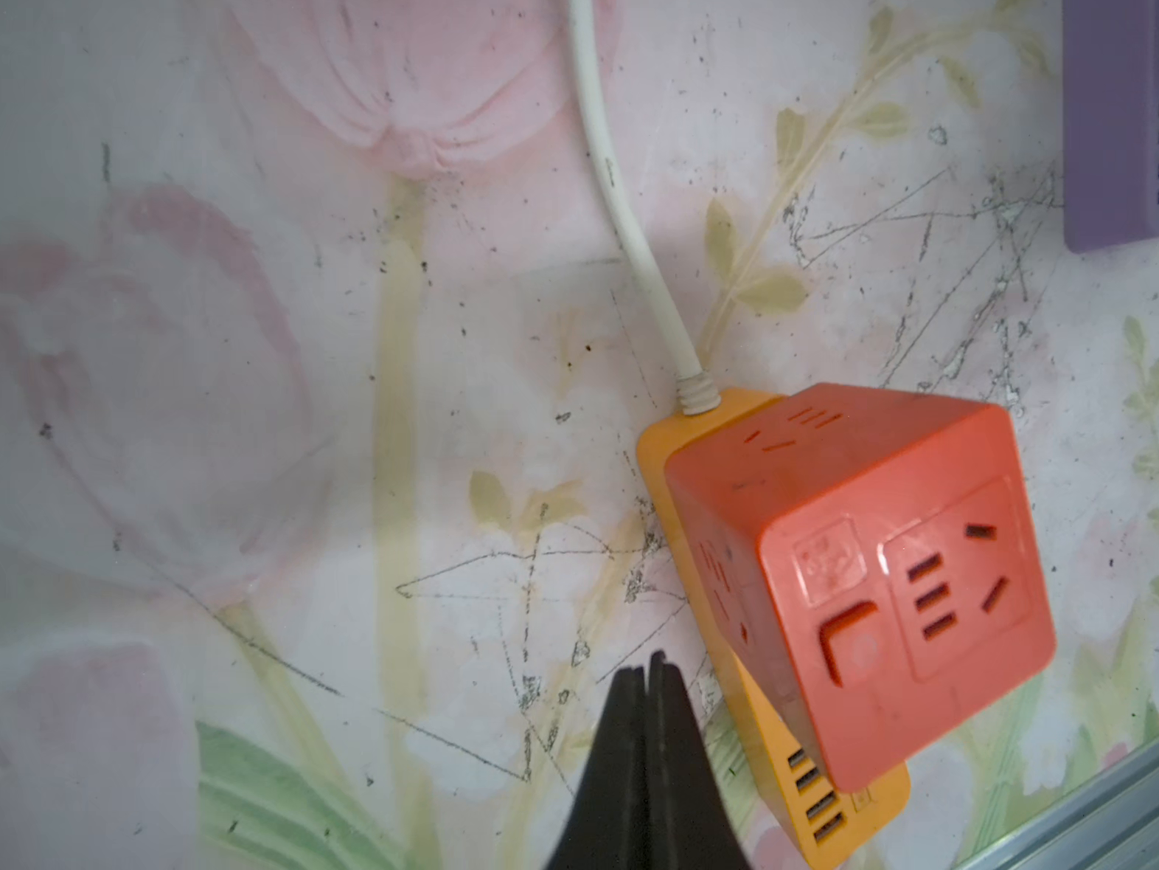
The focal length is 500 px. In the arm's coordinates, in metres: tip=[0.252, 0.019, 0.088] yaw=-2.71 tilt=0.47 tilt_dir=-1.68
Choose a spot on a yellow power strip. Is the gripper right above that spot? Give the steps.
Yellow power strip: pixel (829, 822)
Where the gripper would land: (586, 557)
Gap right in the image ≈ 0.081 m
Gap up in the image ≈ -0.089 m
Image right, in the arm's axes = (cos(yaw), sin(yaw)) = (cos(-2.71), sin(-2.71)) = (-0.908, -0.418)
Image up, in the arm's axes = (-sin(yaw), cos(yaw)) = (0.418, -0.908)
Move = gap right * image right + gap up * image up = 0.081 * (-0.908, -0.418) + (-0.089) * (0.418, -0.908) = (-0.111, 0.047) m
Goal = tip + move = (0.252, 0.019) + (-0.111, 0.047) = (0.141, 0.066) m
Length of the move = sqrt((-0.111)^2 + 0.047^2) = 0.121 m
Lined up (within 0.02 m)? 0.121 >= 0.02, so no
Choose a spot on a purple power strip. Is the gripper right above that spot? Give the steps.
Purple power strip: pixel (1143, 111)
Where the gripper would land: (586, 557)
Gap right in the image ≈ 0.221 m
Gap up in the image ≈ 0.156 m
Image right, in the arm's axes = (cos(yaw), sin(yaw)) = (cos(-2.71), sin(-2.71)) = (-0.908, -0.418)
Image up, in the arm's axes = (-sin(yaw), cos(yaw)) = (0.418, -0.908)
Move = gap right * image right + gap up * image up = 0.221 * (-0.908, -0.418) + 0.156 * (0.418, -0.908) = (-0.135, -0.234) m
Goal = tip + move = (0.252, 0.019) + (-0.135, -0.234) = (0.117, -0.215) m
Length of the move = sqrt((-0.135)^2 + (-0.234)^2) = 0.270 m
Lined up (within 0.02 m)? 0.270 >= 0.02, so no
